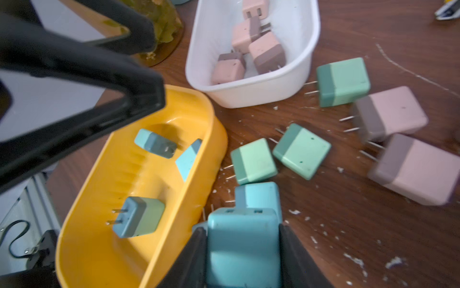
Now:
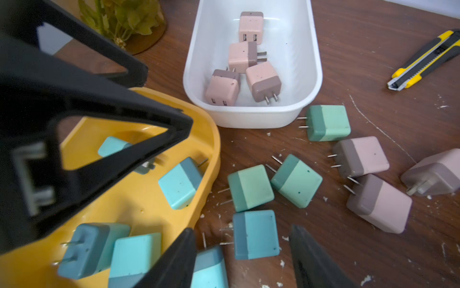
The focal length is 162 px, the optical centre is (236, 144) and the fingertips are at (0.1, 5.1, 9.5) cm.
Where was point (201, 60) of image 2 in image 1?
[206, 48]
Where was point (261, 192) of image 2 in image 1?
[261, 164]
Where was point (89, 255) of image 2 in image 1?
[130, 219]
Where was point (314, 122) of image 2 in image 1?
[321, 83]
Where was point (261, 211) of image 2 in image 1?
[262, 183]
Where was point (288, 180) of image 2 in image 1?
[289, 150]
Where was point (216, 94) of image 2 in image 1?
[220, 78]
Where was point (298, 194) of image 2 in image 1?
[300, 164]
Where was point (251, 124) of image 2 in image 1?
[253, 100]
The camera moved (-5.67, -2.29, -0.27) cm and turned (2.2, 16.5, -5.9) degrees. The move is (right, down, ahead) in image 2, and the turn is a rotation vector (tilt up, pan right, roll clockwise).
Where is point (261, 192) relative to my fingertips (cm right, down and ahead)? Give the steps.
Same point in image 1: (261, 164)
Lens distortion: small
With the camera's turn undone = (261, 164) rotated by (-2.2, -16.5, 5.9) degrees = (212, 170)
Shift in x = 212 - 261 = -49 px
Pixels from centre = 212 - 236 = -24 px
Depth = (focal length * move right - pixels from centre * move ahead) / shift = (162 * (-5.67) - (-24) * (-0.27)) / (-49) = (-918.54 - 6.48) / (-49) = -925.02 / (-49) = 18.9 cm
Right of the camera ≈ 2.9 cm
Down from the camera ≈ 5.2 cm
From the fingertips = (right, down, depth) - fingertips = (2.9, 5.2, 18.9) - (0.1, 5.1, 9.5) = (2.8, 0.1, 9.4) cm
Between the fingers? no
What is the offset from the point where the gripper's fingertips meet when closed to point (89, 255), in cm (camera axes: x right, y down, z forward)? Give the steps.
Same point in image 1: (130, 219)
Lens distortion: small
With the camera's turn undone = (130, 219) rotated by (-2.2, -16.5, 5.9) degrees = (30, 233)
Shift in x = 30 - 89 = -59 px
Pixels from centre = 30 - 236 = -206 px
Depth = (focal length * move right - pixels from centre * move ahead) / shift = (162 * (-5.67) - (-206) * (-0.27)) / (-59) = (-918.54 - 55.62) / (-59) = -974.16 / (-59) = 16.5 cm
Right of the camera ≈ -15.2 cm
Down from the camera ≈ 10.5 cm
From the fingertips = (right, down, depth) - fingertips = (-15.2, 10.5, 16.5) - (0.1, 5.1, 9.5) = (-15.3, 5.4, 7.0) cm
Between the fingers? no
